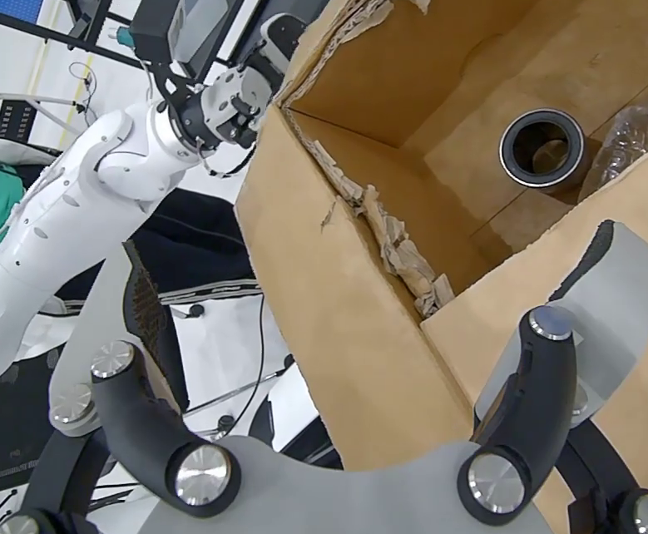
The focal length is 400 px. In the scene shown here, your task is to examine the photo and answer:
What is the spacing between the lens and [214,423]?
1.48 metres

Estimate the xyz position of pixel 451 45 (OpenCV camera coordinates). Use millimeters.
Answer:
(93, -169, 282)

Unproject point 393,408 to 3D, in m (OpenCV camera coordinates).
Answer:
(0.035, 0.076, 0.225)

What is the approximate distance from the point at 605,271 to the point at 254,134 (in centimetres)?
36.1

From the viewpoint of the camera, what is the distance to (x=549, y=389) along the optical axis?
72 mm

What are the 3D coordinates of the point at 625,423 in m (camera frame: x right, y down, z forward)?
(0.113, 0.061, 0.147)

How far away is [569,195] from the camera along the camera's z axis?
0.27 metres

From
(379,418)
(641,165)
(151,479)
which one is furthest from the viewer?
(379,418)

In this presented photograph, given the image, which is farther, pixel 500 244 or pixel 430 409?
pixel 500 244

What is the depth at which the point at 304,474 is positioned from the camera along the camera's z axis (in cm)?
6.4

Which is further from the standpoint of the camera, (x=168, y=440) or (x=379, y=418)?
(x=379, y=418)

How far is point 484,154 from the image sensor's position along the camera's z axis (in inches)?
12.78

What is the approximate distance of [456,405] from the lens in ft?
0.63

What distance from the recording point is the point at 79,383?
3.53 inches

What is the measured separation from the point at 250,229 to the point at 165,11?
0.653 feet

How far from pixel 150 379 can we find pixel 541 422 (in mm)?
73

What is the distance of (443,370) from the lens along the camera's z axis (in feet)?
0.65

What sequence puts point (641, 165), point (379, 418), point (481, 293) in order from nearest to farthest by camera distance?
point (641, 165), point (481, 293), point (379, 418)

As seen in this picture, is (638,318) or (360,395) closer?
(638,318)

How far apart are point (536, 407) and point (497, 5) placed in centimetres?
30.7

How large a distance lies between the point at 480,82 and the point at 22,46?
11.884 feet

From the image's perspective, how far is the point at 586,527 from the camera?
7.6cm

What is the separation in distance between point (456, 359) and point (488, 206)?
0.18 metres
